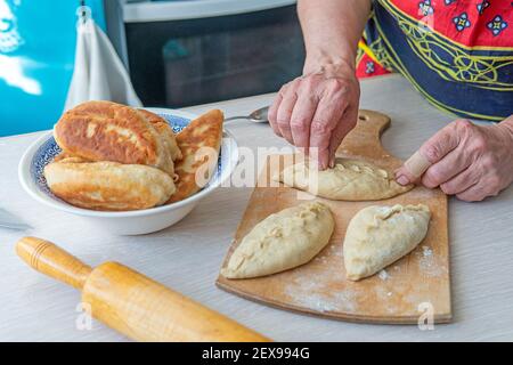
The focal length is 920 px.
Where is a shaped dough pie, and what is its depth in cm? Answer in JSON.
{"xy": [343, 180], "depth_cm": 98.9}
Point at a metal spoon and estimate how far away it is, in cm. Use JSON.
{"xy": [253, 116], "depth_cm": 114.4}
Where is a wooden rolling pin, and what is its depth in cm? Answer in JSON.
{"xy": [132, 299], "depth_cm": 80.8}
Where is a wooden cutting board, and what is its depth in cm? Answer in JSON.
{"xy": [328, 266], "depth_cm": 89.5}
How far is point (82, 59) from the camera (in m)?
1.548
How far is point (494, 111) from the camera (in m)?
1.156
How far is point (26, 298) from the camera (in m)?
0.871
